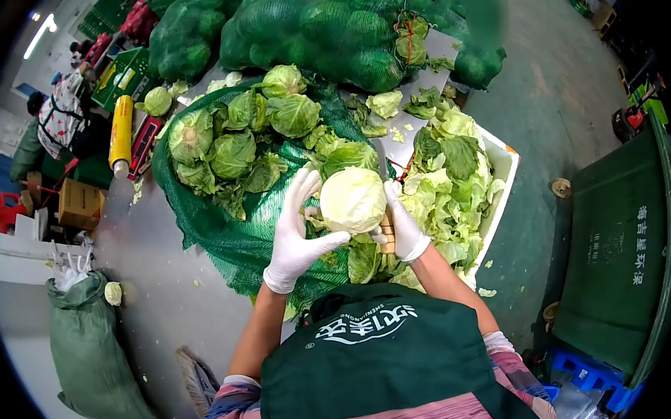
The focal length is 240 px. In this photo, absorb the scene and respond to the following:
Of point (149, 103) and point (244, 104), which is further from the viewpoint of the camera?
point (149, 103)

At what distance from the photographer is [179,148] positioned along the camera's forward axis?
495 mm

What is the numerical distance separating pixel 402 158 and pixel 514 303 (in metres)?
1.412

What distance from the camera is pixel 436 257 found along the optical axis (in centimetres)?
35.4

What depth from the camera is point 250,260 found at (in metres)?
0.525

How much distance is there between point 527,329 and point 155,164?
2.327m

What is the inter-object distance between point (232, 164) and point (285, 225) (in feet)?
1.194

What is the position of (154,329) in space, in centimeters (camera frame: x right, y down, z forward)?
(-73.5, 49.2, 64.7)

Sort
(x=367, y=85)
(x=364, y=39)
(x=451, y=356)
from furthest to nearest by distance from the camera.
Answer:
(x=367, y=85)
(x=364, y=39)
(x=451, y=356)

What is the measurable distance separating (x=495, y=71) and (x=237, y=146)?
1.262 meters

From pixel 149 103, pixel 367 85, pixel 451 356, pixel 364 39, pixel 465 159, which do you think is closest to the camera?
pixel 451 356

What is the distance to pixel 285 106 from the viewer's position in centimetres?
55.7

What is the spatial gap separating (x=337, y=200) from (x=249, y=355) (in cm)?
28.0

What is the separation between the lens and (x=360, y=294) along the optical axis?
449mm

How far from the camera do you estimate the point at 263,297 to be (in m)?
0.313

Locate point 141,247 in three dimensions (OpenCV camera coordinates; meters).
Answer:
(-0.795, 0.159, 0.710)

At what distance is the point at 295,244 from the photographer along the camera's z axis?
31.0 cm

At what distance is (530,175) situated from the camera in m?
1.294

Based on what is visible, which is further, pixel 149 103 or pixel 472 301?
pixel 149 103

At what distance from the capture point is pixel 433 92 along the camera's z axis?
618 millimetres

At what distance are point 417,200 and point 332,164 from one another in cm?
23.8

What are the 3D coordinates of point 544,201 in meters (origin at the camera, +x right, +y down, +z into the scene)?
(1.532, -0.058, 1.207)

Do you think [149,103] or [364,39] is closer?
[364,39]
